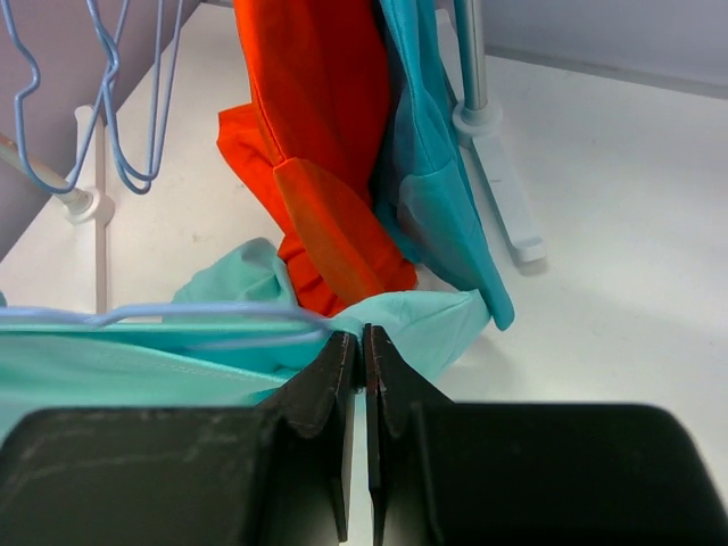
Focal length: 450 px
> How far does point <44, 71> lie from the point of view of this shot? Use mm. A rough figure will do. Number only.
625
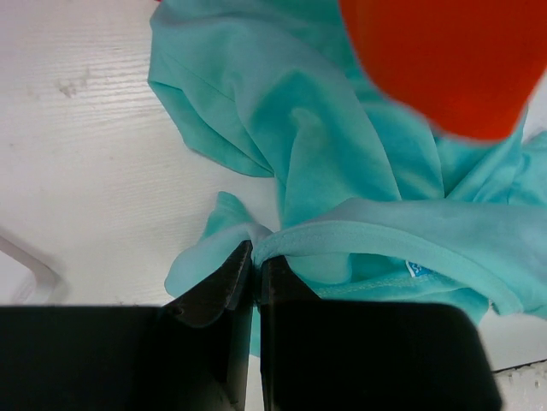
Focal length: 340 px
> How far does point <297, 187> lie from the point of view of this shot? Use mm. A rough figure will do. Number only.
227
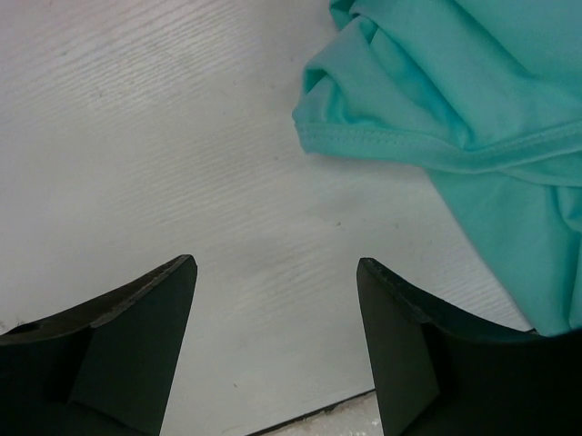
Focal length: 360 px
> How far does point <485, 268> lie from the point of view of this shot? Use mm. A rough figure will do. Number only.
227
